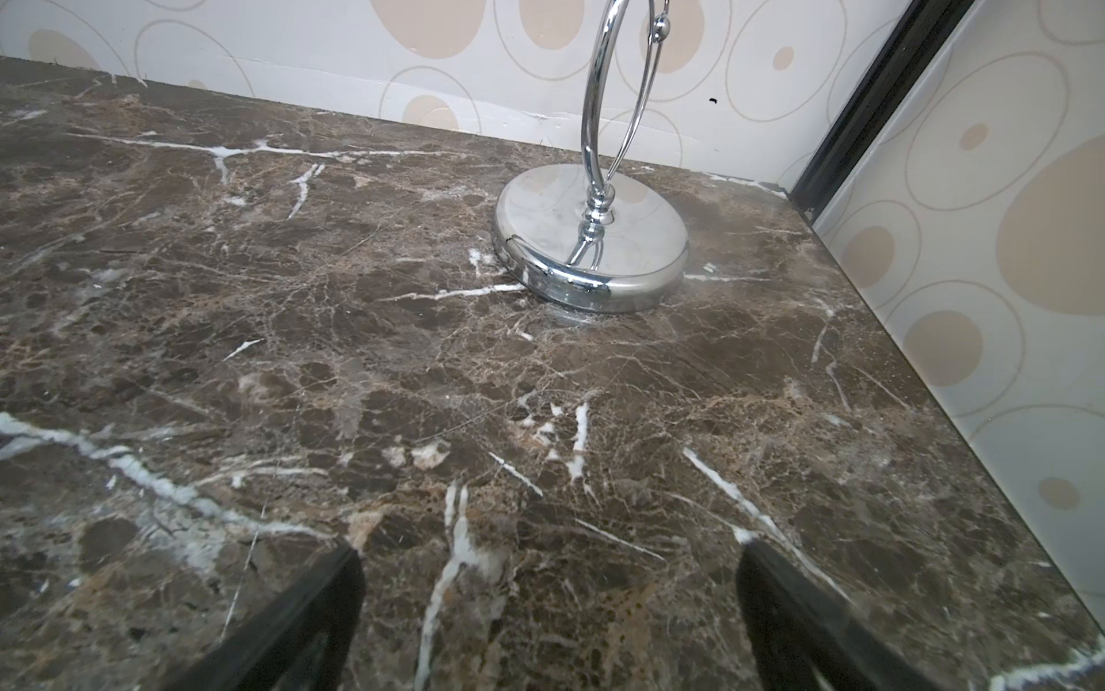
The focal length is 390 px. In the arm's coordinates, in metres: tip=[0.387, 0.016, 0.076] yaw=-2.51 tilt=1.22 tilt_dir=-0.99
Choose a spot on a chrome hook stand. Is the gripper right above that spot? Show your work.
Chrome hook stand: at (566, 219)
Going straight down, the gripper lands at: (528, 620)
Error right in the picture ≈ 0.013 m
Error up in the picture ≈ 0.215 m
Picture right, in the arm's axes = (cos(yaw), sin(yaw)) = (cos(-2.51), sin(-2.51)) = (-0.807, -0.590)
Picture up, in the arm's axes = (-sin(yaw), cos(yaw)) = (0.590, -0.807)
Move = error right · picture right + error up · picture up = 0.013 · (-0.807, -0.590) + 0.215 · (0.590, -0.807) = (0.116, -0.181) m
Goal = tip + move = (0.387, 0.016) + (0.116, -0.181) = (0.503, -0.165) m
Length of the move = √(0.116² + (-0.181)²) = 0.215 m
Lined up (within 0.02 m)? 0.215 ≥ 0.02, so no
